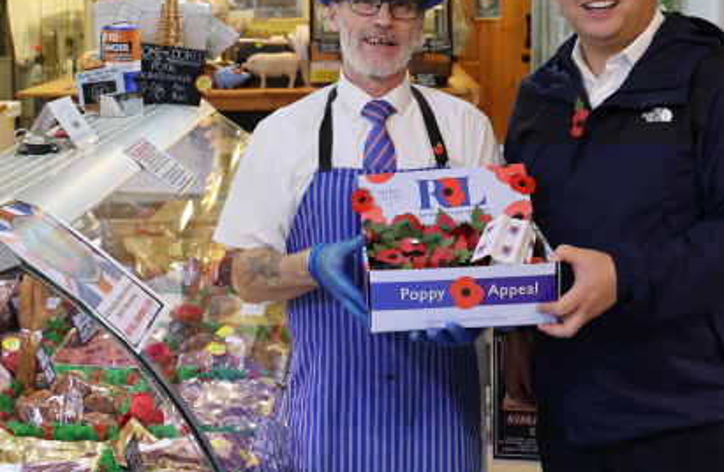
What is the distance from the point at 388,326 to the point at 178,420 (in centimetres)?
55

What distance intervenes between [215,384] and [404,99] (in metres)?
0.78

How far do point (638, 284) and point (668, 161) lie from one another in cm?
29

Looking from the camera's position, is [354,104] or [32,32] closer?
[354,104]

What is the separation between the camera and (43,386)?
2270mm

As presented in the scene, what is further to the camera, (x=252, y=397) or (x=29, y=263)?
(x=252, y=397)

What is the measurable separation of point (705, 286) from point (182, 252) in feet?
4.81

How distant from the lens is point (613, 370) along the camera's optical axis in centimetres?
186

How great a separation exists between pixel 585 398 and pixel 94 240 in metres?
0.96

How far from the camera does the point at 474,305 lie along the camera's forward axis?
1522mm

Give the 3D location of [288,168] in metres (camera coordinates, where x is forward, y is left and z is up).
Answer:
(2.02, 0.14, 0.13)

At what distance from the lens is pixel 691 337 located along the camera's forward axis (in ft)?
5.99

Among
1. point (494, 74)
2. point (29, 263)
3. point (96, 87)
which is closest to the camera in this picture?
point (29, 263)

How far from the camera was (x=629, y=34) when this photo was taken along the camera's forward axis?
6.21ft

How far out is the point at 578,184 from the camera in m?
1.86

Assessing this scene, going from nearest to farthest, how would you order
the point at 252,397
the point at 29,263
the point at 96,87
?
the point at 29,263 < the point at 252,397 < the point at 96,87

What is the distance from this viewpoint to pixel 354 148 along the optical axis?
2.03m

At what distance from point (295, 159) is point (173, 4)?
1.79 meters

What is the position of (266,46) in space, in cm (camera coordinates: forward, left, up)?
(893, 82, 166)

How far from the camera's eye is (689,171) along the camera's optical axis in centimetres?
178

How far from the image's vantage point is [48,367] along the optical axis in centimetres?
223

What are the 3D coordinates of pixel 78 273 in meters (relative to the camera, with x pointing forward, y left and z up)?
(1.54, 0.41, -0.05)

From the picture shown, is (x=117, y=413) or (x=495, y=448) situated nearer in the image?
(x=117, y=413)
